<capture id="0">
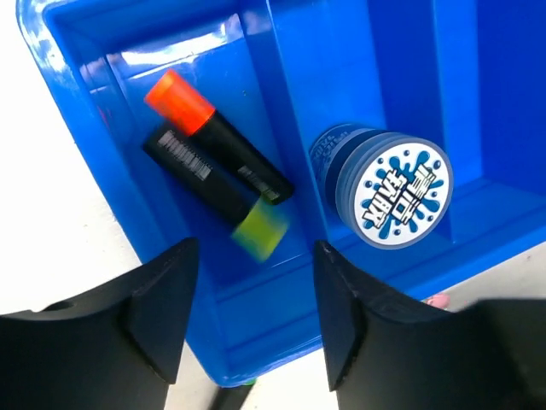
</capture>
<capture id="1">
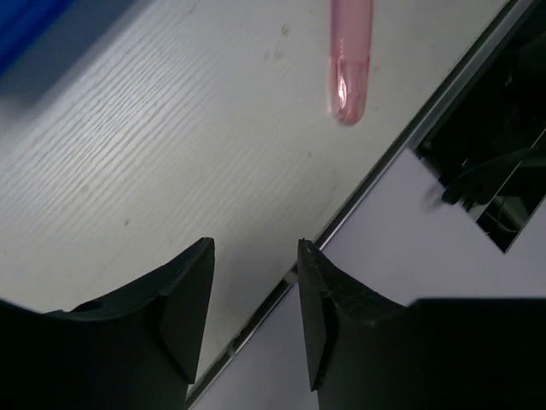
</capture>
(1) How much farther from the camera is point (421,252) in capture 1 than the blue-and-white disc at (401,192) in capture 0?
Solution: 67 mm.
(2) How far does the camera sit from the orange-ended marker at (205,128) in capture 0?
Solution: 193 mm.
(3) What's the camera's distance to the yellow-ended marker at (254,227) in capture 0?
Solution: 214 mm.
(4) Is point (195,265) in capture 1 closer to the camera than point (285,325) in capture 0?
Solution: Yep.
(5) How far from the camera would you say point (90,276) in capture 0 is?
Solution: 229 mm.
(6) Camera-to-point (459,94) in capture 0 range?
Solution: 250 mm.
